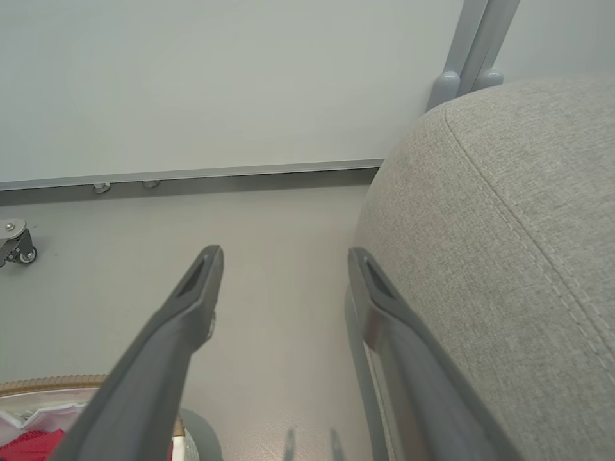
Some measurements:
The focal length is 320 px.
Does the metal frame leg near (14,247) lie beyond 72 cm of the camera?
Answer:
Nope.
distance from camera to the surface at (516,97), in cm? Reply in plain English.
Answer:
Looking through the camera, the surface at (516,97) is about 23.4 cm away.
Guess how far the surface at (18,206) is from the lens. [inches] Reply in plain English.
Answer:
From the viewpoint of this photo, the surface at (18,206) is 24.2 in away.
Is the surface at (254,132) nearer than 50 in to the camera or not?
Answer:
Yep.
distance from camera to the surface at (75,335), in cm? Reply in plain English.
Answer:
The z-distance from the camera to the surface at (75,335) is 44.5 cm.
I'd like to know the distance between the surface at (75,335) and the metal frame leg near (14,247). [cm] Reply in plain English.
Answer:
The metal frame leg near (14,247) lies at a distance from the surface at (75,335) of about 20.3 cm.
